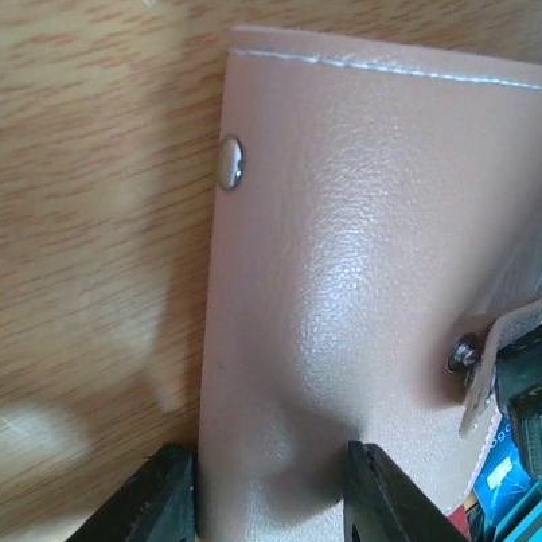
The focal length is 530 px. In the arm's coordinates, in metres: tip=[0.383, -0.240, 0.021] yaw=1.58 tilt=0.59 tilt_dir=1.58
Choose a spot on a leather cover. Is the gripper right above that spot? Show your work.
Leather cover: at (397, 215)
Going straight down, the gripper lands at: (269, 471)
Error right in the image: about 0.015 m
Error up in the image: about 0.048 m
Image right, in the arm's axes = (cos(yaw), sin(yaw)) = (cos(1.58), sin(1.58)) = (-0.009, 1.000)
Image up, in the arm's axes = (-sin(yaw), cos(yaw)) = (-1.000, -0.009)
Move = error right * image right + error up * image up = 0.015 * (-0.009, 1.000) + 0.048 * (-1.000, -0.009) = (-0.048, 0.015) m
Target = tip + move = (0.383, -0.240) + (-0.048, 0.015) = (0.335, -0.225) m
Distance to move = sqrt((-0.048)^2 + 0.015^2) = 0.050 m
Lined up (within 0.02 m)? 0.050 >= 0.02, so no
